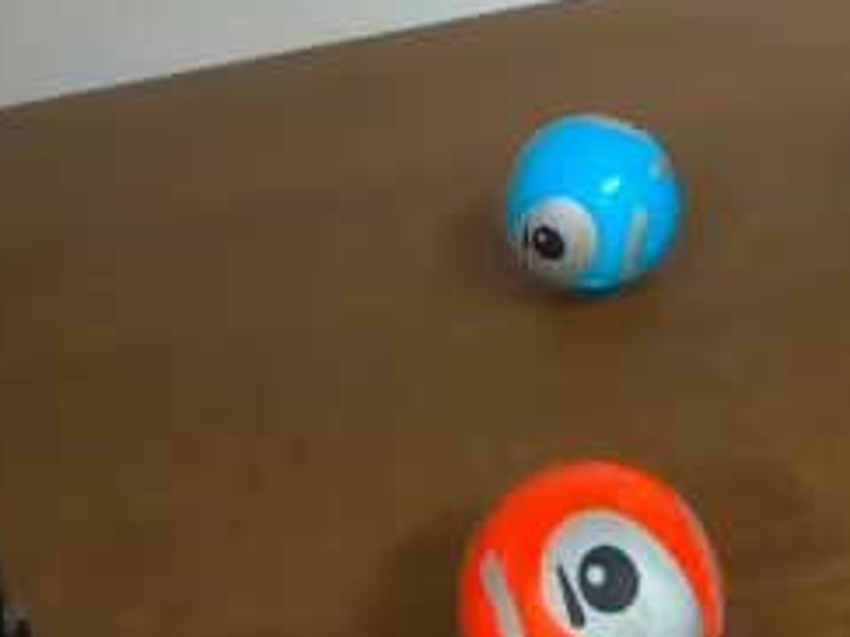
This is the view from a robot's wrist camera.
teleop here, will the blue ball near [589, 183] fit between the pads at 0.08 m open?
yes

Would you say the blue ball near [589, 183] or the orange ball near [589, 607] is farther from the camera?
blue ball

